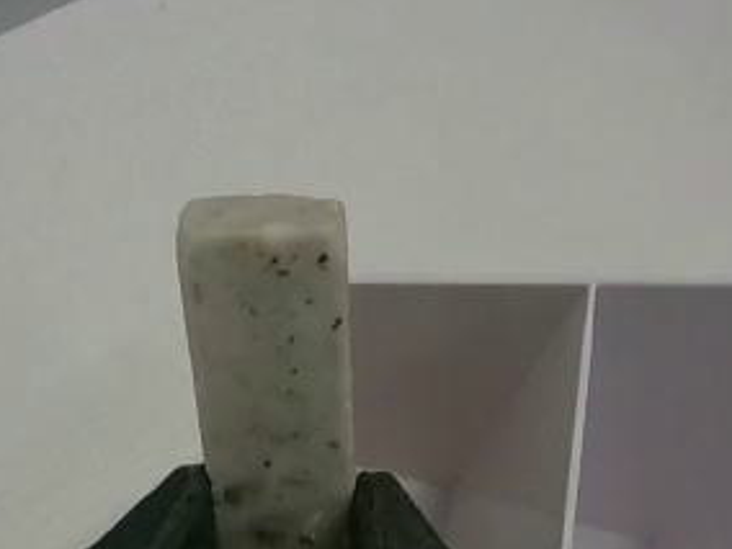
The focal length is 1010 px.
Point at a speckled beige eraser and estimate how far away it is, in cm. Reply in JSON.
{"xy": [259, 261], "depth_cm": 11.6}
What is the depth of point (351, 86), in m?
0.295
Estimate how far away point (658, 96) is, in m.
0.311
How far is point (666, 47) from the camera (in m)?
0.322
